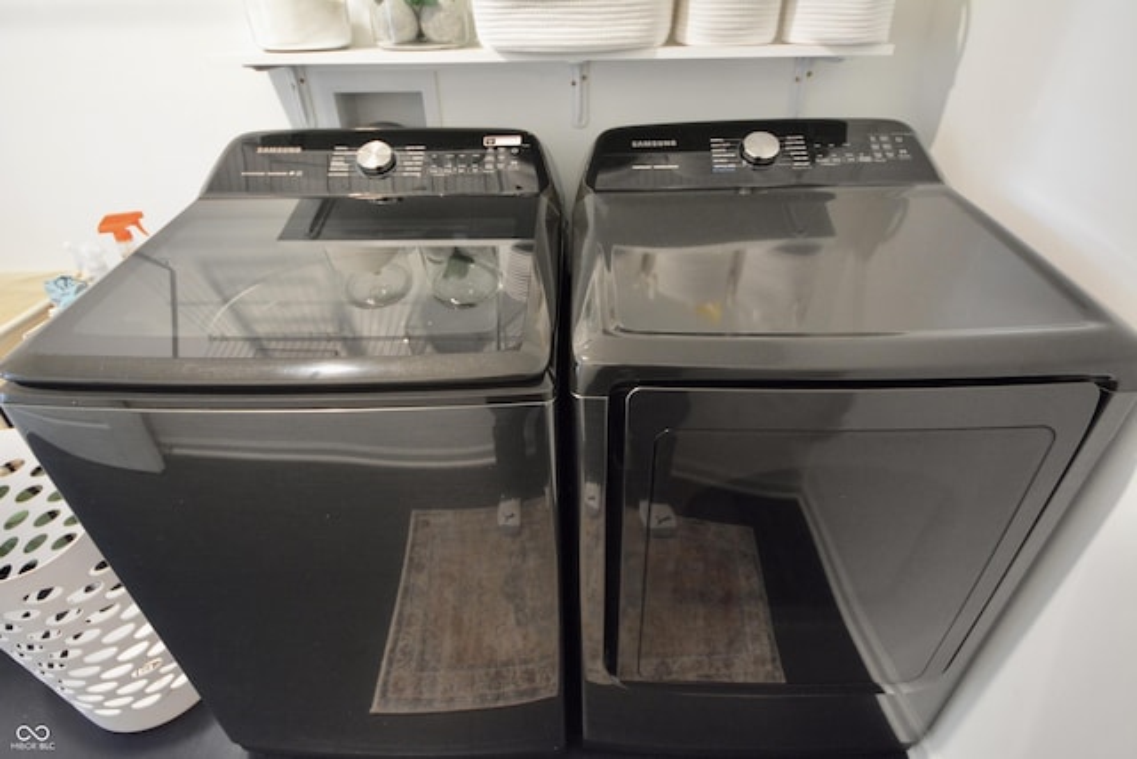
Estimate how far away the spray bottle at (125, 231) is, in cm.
138.8
